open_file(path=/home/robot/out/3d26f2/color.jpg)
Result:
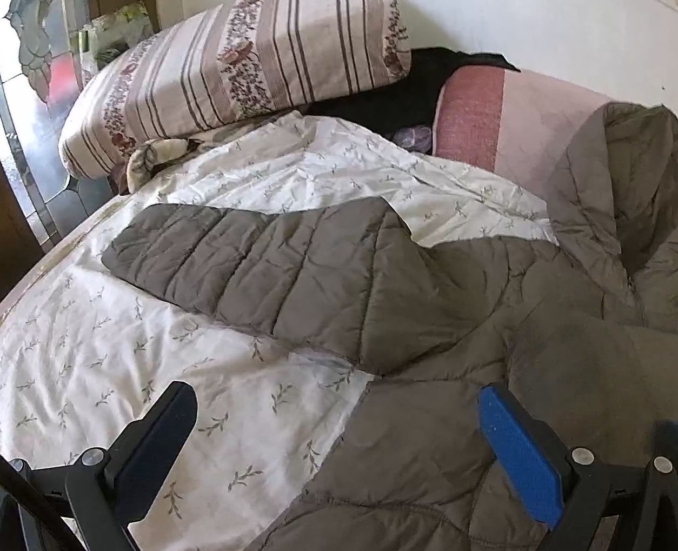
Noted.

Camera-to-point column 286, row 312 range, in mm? about 260 millimetres
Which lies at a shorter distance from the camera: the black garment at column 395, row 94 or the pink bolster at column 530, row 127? the pink bolster
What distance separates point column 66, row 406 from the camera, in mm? about 216 millimetres
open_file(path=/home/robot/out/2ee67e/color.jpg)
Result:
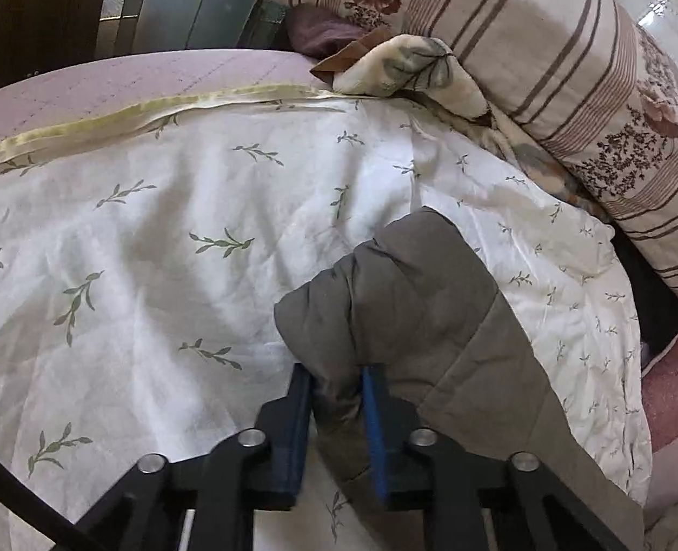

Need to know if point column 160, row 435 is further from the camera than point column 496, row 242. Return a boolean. false
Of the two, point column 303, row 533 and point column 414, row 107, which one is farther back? point column 414, row 107
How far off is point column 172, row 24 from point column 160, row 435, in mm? about 628 millimetres
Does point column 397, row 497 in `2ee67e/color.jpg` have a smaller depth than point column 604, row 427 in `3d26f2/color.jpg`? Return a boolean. true
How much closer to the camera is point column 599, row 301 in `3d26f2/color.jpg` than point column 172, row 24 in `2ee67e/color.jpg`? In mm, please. 129 millimetres
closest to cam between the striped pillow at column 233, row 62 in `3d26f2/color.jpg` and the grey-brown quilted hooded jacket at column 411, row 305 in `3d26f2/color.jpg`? the grey-brown quilted hooded jacket
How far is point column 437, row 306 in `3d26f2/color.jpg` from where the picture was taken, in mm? about 252 millimetres
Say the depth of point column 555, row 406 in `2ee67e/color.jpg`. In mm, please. about 133 millimetres
